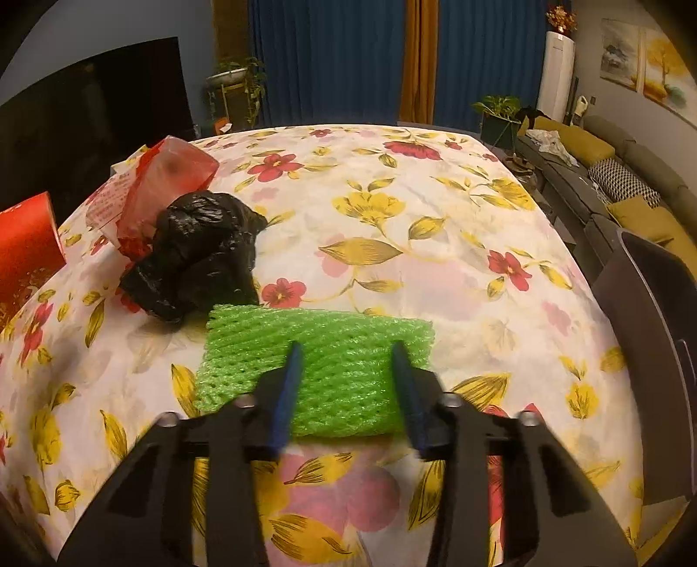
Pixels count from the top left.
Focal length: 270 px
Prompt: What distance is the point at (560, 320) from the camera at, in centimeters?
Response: It's about 14.3cm away.

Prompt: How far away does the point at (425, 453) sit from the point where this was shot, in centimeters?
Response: Depth: 6.3cm.

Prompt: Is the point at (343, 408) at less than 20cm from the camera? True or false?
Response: true

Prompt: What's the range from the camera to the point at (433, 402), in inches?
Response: I'd say 3.1in.

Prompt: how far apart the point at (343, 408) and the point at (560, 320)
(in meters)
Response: I'd say 0.157m.

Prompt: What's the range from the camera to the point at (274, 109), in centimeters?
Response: I'd say 255.7cm.

